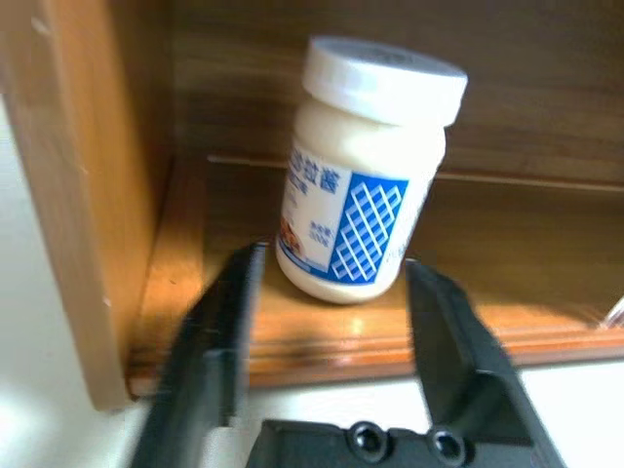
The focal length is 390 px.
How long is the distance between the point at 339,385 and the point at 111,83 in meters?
0.124

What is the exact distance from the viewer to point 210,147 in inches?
9.42

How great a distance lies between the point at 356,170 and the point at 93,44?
0.077m

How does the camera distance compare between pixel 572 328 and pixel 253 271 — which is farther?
pixel 572 328

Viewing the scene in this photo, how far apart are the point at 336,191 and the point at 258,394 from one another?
3.11 inches

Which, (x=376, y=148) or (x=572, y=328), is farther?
(x=572, y=328)

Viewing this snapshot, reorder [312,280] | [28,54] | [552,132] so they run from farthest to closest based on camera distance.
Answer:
[552,132], [312,280], [28,54]

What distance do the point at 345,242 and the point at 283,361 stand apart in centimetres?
4.7

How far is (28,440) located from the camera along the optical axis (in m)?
0.115

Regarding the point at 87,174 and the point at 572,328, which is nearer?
the point at 87,174

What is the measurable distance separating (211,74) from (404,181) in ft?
0.464

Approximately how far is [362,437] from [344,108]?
0.291 feet

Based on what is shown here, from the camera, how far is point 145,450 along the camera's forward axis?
6.4cm

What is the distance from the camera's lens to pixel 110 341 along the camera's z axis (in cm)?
9.7

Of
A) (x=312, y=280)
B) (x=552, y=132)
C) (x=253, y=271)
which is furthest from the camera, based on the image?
(x=552, y=132)

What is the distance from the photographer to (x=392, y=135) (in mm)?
118

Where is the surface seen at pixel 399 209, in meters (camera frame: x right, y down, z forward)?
(0.030, -0.009, 0.133)

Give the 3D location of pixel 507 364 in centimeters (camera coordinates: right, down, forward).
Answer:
(4.0, 2.6, 7.8)

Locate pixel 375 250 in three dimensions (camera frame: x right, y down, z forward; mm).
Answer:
(23, 5, 141)

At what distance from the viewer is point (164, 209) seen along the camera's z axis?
18.6 centimetres

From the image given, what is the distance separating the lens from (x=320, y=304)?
0.512 ft

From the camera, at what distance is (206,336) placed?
77mm

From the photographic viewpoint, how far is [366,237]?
13.7 centimetres
